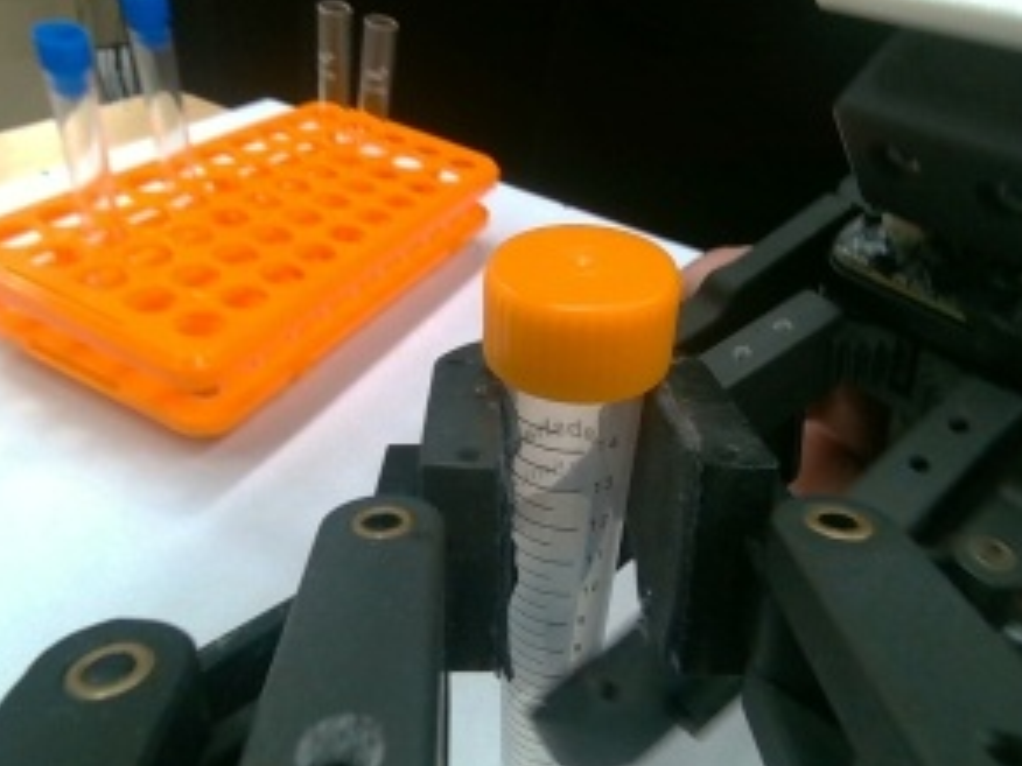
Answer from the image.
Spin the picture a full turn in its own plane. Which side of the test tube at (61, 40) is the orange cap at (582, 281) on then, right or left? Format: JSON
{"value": "right"}

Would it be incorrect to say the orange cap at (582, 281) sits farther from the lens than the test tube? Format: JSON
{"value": "yes"}

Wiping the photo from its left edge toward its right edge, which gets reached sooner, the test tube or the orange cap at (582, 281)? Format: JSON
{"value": "the test tube"}

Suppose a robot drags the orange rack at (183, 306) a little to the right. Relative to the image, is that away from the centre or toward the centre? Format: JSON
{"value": "toward the centre"}

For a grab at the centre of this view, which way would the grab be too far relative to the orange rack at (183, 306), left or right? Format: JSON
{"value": "right"}

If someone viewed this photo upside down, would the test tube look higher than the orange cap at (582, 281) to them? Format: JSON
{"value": "no"}

